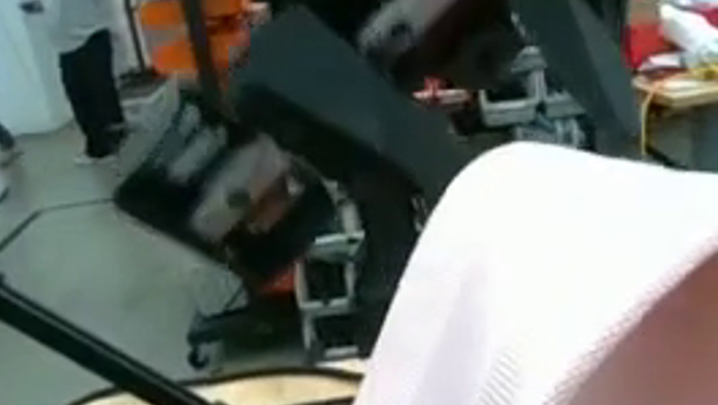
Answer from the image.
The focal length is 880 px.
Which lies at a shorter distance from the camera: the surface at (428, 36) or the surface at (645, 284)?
the surface at (645, 284)

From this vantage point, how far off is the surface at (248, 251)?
24.8cm

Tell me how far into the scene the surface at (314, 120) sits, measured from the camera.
20.5cm

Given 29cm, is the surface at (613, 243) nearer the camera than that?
yes

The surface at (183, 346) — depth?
288.5cm

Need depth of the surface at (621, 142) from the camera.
16.5cm

